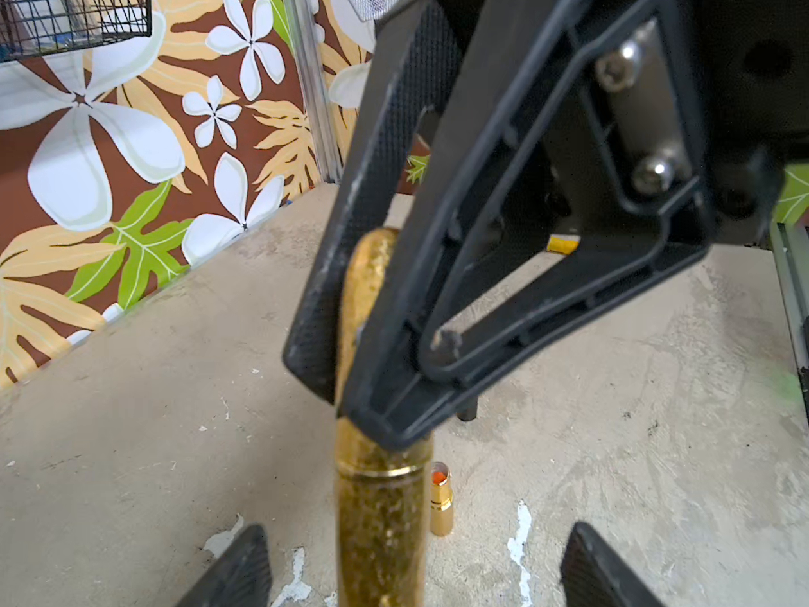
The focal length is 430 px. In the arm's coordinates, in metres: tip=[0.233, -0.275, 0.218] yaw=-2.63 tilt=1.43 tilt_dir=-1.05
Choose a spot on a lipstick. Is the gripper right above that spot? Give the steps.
Lipstick: at (379, 552)
Going straight down, the gripper lands at: (422, 548)
Error right in the image: about -0.006 m
Error up in the image: about -0.009 m
Image right, in the arm's axes = (cos(yaw), sin(yaw)) = (cos(-2.63), sin(-2.63)) = (-0.872, -0.490)
Image up, in the arm's axes = (-sin(yaw), cos(yaw)) = (0.490, -0.872)
Move = error right * image right + error up * image up = -0.006 * (-0.872, -0.490) + (-0.009) * (0.490, -0.872) = (0.001, 0.011) m
New position = tip + move = (0.233, -0.275) + (0.001, 0.011) = (0.234, -0.264) m
Distance to move = sqrt(0.001^2 + 0.011^2) = 0.011 m
Lined up (within 0.02 m)? 0.011 < 0.02, so yes
